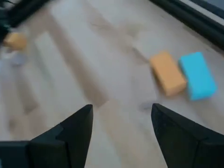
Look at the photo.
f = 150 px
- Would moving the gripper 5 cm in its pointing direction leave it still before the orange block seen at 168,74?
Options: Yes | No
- Yes
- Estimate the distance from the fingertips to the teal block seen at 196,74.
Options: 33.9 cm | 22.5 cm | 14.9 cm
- 14.9 cm
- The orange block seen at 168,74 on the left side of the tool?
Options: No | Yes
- No
